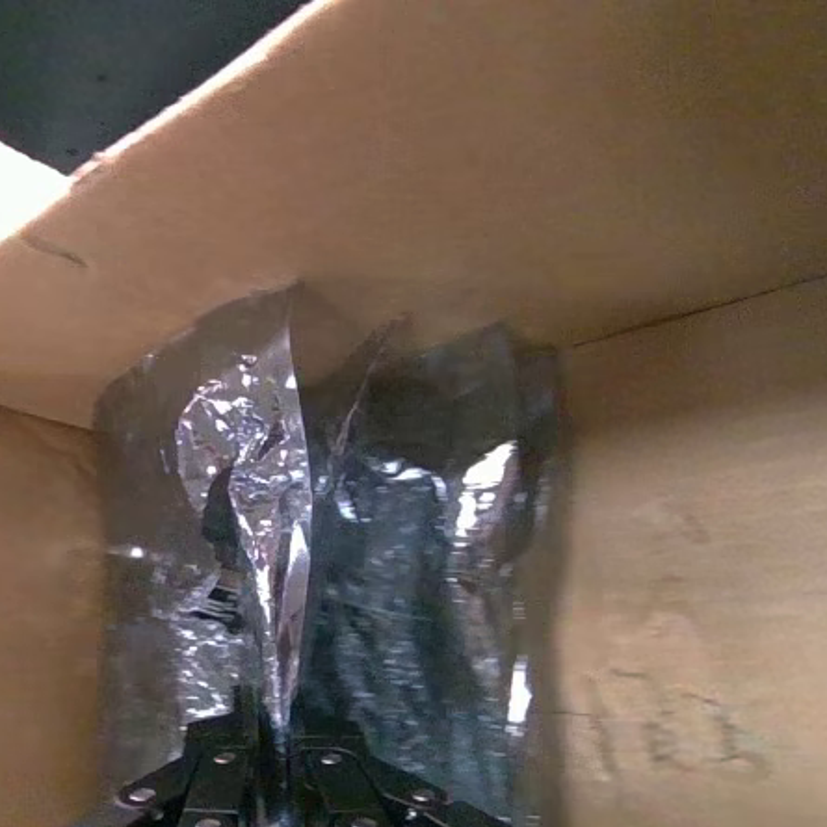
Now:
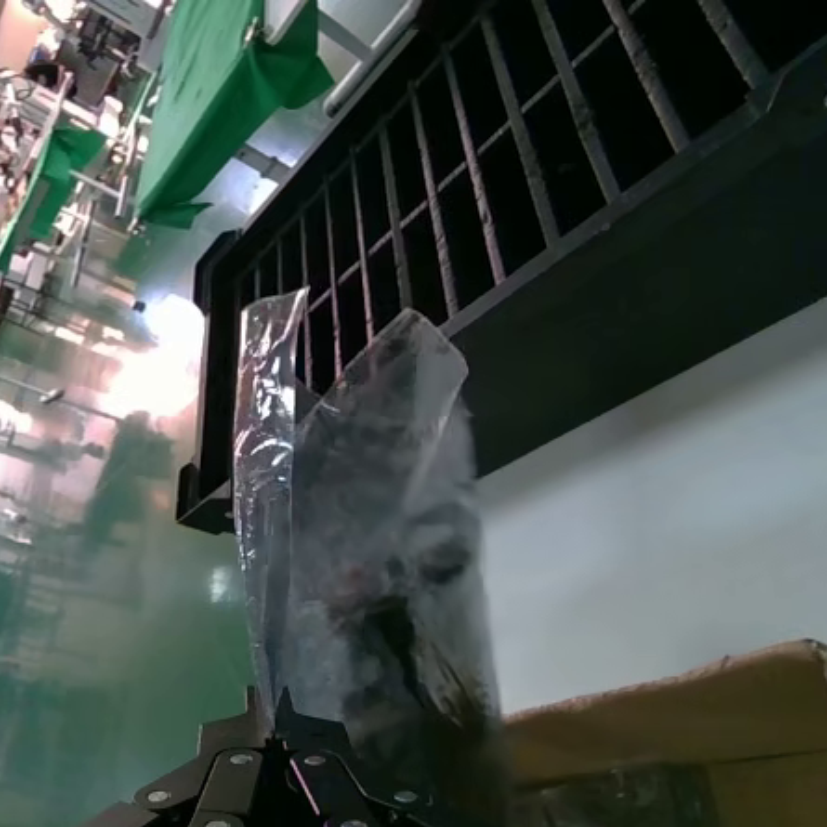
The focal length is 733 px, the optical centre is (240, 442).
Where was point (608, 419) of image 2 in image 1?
out of view
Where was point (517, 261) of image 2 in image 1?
out of view
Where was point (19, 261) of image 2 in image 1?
out of view
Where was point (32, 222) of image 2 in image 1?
out of view
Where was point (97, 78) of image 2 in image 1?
out of view
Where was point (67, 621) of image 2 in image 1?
out of view
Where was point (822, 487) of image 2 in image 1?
out of view
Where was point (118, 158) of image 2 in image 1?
out of view
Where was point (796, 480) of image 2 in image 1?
out of view
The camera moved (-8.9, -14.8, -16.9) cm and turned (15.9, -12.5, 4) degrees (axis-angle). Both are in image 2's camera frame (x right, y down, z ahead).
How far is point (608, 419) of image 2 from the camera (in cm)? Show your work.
Match in image 1: out of view, so can't triangulate
Depth: about 50.1 cm
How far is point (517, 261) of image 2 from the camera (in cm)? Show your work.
Match in image 1: out of view, so can't triangulate
Depth: about 48.6 cm
